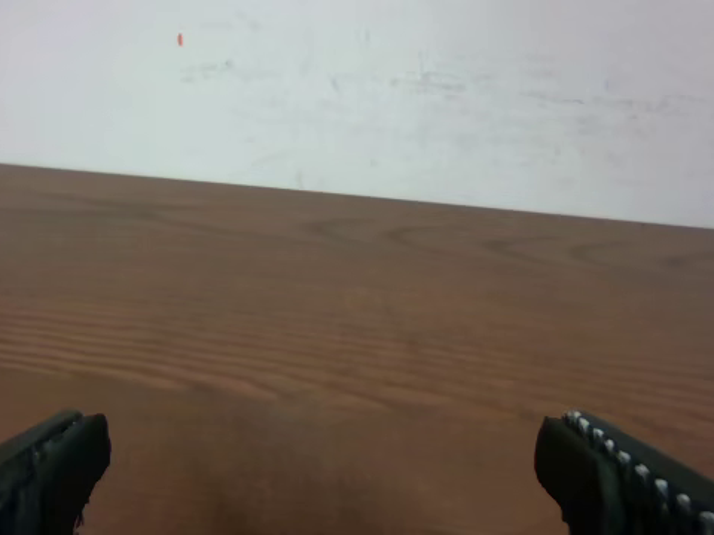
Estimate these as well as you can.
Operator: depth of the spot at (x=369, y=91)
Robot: 0.554 m.
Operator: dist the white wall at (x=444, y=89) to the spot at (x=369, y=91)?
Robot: 0.084 m.
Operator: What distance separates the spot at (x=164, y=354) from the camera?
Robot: 0.337 m.
